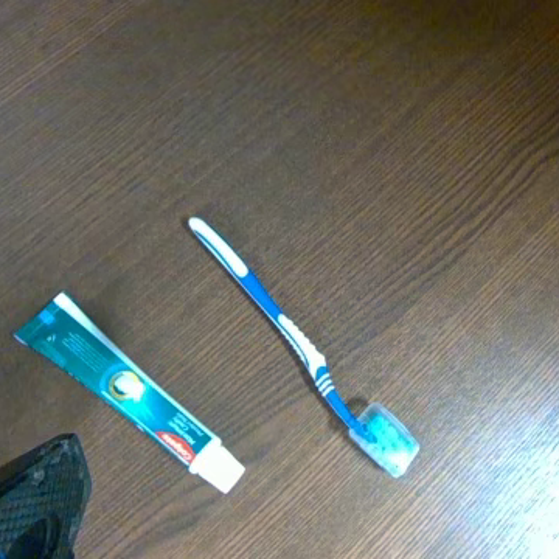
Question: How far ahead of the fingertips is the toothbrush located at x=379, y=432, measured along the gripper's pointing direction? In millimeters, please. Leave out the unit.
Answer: 141

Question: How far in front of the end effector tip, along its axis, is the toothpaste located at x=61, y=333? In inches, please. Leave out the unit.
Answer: 6.5

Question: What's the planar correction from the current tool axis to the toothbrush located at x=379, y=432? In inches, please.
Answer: right by 1.1, then down by 4.6

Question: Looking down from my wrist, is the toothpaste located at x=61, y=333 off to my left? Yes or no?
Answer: Yes

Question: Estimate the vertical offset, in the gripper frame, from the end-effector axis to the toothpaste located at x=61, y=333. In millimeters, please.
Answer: down by 71

